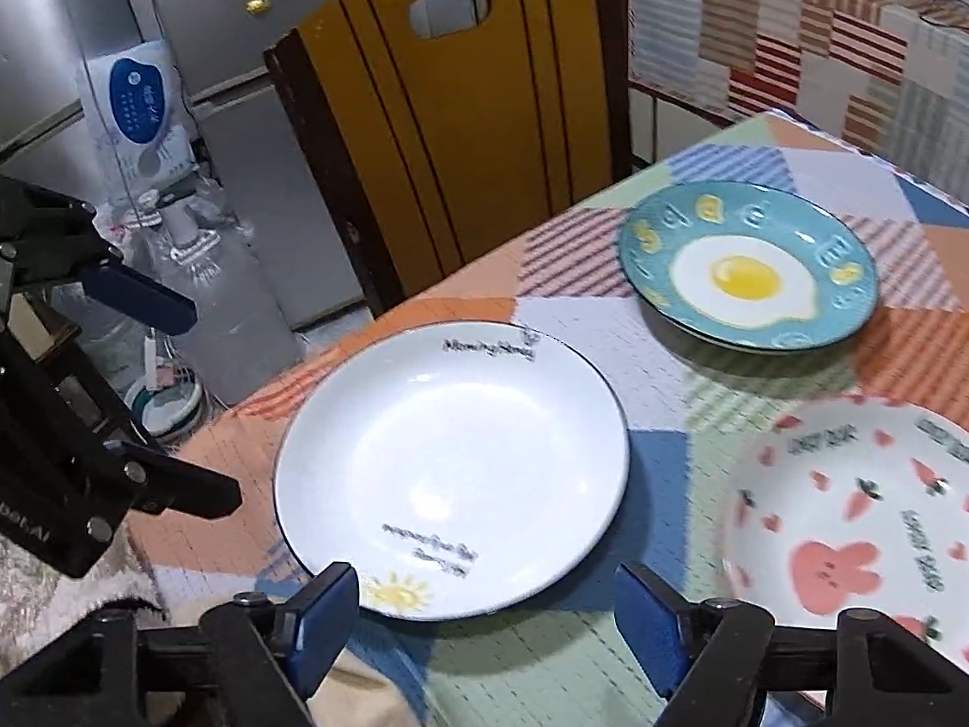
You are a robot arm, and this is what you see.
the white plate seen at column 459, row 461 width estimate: 19.8 centimetres.
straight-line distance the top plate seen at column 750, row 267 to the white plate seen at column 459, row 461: 26.9 centimetres.
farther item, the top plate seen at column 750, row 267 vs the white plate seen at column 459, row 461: The top plate.
